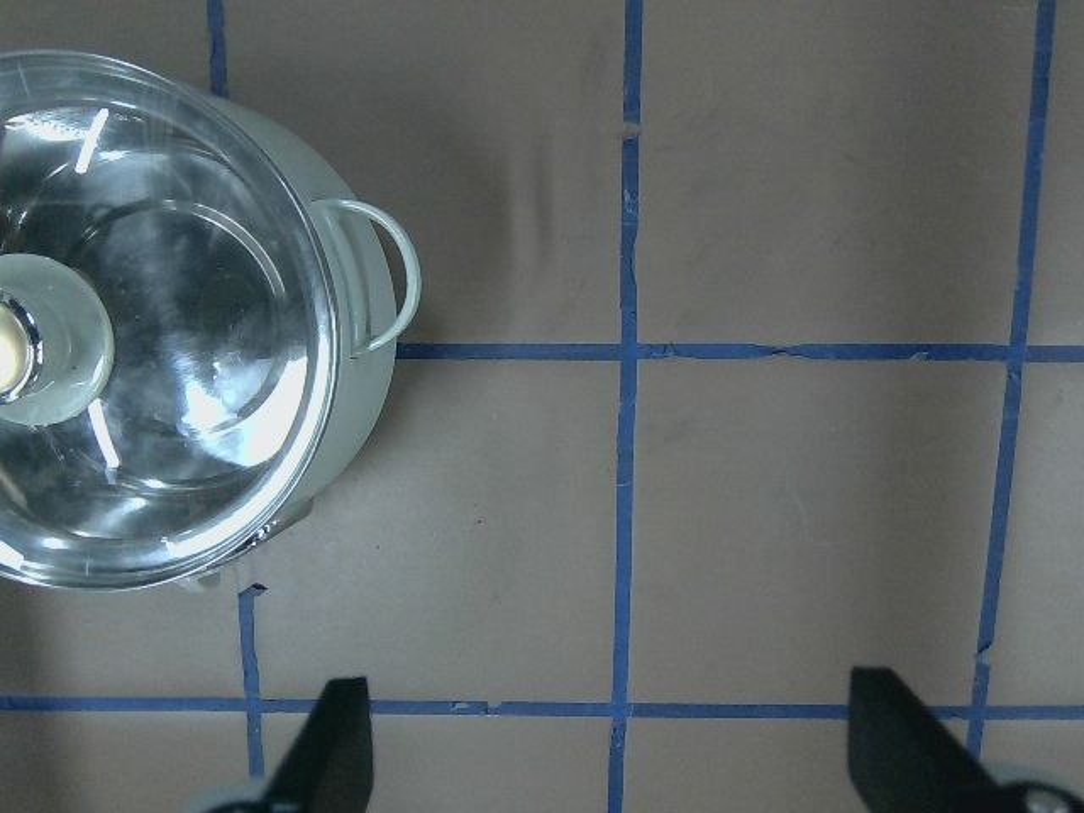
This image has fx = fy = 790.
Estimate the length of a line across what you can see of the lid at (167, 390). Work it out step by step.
Physical span ≈ 22.5 cm
Opposite edges: (167, 82), (167, 578)
Span in pixels = 578 - 82 = 496 px
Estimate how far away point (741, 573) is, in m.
0.506
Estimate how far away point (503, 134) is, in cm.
46.5
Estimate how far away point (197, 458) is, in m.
0.432
